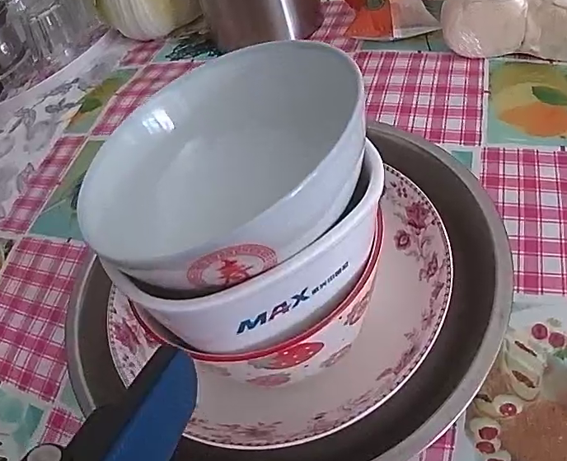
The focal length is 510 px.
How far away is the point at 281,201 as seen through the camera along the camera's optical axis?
0.135 m

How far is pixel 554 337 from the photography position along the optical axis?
24.5 cm

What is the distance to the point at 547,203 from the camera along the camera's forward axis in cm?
30.1

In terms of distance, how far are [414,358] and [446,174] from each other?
0.111 m

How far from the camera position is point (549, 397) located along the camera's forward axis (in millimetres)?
226

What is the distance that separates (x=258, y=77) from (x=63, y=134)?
37.6 cm

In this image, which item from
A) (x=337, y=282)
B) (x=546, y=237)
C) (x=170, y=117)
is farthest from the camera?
(x=546, y=237)

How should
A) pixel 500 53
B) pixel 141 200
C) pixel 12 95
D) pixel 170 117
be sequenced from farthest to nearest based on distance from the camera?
pixel 12 95
pixel 500 53
pixel 170 117
pixel 141 200

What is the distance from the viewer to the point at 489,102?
371 millimetres

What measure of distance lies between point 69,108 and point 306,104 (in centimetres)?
44.3

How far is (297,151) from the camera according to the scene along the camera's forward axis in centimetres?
19.6

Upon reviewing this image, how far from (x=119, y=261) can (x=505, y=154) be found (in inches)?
11.38

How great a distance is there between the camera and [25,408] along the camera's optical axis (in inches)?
11.96

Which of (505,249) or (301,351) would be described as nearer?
(301,351)

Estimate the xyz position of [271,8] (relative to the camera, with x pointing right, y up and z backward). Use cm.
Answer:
(-1.9, 22.1, -47.4)

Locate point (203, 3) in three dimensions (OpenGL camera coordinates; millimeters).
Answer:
(-93, 236, -495)

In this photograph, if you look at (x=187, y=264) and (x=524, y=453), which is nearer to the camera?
(x=187, y=264)

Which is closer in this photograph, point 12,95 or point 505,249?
point 505,249

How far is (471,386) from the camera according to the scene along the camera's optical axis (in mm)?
182

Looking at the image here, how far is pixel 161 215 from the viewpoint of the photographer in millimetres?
194

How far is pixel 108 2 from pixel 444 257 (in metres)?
0.502

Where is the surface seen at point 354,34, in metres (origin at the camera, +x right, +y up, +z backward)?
(0.062, 0.185, -0.448)

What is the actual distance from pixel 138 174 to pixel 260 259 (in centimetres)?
8.5
